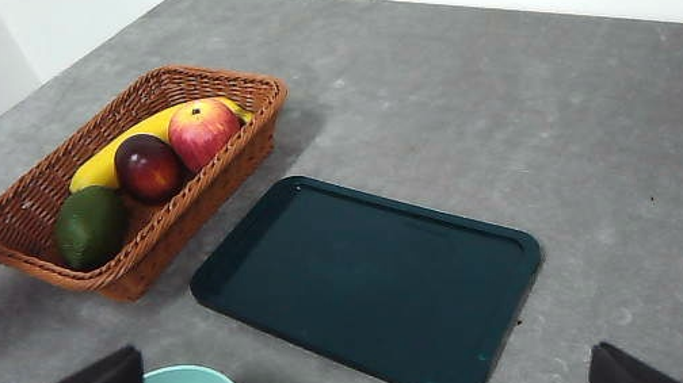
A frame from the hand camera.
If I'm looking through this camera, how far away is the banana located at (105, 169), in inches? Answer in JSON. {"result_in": 23.6}
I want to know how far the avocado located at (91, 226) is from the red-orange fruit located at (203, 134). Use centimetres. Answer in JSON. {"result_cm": 12.9}
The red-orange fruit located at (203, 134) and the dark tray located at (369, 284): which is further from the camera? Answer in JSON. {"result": "red-orange fruit"}
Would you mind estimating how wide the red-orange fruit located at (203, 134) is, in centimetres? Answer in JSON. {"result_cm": 6.5}
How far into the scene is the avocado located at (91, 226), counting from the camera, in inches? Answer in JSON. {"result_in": 20.9}
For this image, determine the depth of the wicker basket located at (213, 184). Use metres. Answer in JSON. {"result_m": 0.564}
